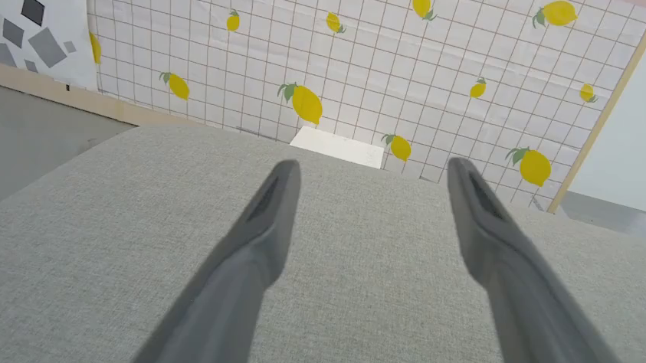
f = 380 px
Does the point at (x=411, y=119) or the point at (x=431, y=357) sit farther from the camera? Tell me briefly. The point at (x=411, y=119) sits farther back.
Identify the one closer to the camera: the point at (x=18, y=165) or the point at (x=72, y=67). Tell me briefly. The closer one is the point at (x=18, y=165).
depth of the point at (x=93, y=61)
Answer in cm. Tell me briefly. It's roughly 101.3 centimetres from the lens.
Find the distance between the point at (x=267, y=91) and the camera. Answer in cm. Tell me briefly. Roughly 93.7 centimetres from the viewpoint.
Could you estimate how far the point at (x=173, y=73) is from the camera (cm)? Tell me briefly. The point at (x=173, y=73) sits about 97.3 centimetres away.
